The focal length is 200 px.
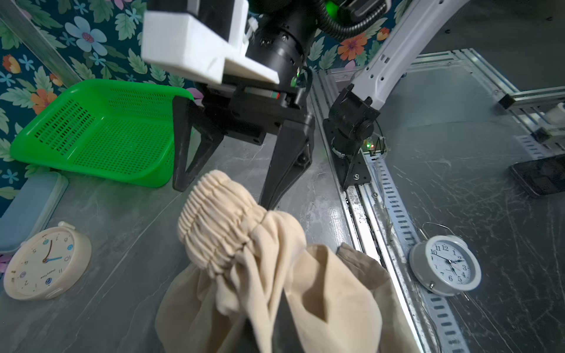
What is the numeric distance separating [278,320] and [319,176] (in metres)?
0.428

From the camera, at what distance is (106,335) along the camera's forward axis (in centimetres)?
34.3

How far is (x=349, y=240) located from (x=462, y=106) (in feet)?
1.717

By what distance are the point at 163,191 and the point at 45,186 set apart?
0.873 feet

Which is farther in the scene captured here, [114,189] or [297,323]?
[114,189]

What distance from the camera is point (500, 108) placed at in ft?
1.808

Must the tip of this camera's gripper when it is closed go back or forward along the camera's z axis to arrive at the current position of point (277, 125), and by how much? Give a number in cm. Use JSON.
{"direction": "forward", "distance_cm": 6.5}

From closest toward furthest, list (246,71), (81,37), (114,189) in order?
1. (246,71)
2. (114,189)
3. (81,37)

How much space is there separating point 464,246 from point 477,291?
3.13 inches

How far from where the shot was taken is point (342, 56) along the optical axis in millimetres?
649

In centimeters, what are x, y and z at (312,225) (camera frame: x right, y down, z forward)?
(8.8, 9.3, 42.0)

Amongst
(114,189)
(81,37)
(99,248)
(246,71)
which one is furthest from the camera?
(81,37)

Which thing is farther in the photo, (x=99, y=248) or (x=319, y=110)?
(x=319, y=110)

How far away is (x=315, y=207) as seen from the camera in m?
0.438

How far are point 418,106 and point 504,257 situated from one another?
1.281 ft

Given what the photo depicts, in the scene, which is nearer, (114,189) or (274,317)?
(274,317)

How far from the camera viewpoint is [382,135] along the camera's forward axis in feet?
1.707

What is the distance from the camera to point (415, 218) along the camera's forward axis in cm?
41.2

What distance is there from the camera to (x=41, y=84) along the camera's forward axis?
532 millimetres

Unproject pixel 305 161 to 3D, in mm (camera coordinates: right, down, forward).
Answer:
(30, -14, 175)

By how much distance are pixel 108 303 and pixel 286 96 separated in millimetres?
471

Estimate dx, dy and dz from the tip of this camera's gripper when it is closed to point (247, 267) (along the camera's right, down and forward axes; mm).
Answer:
(-9, -17, -14)

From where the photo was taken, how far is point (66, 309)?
0.365 meters

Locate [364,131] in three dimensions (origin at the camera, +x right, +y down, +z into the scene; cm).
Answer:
(18.5, -8.7, 39.0)

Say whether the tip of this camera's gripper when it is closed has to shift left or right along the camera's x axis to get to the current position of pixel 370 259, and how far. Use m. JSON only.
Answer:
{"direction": "right", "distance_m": 0.178}

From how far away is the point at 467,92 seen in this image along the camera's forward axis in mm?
590

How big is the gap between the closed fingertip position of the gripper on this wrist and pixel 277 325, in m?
0.029
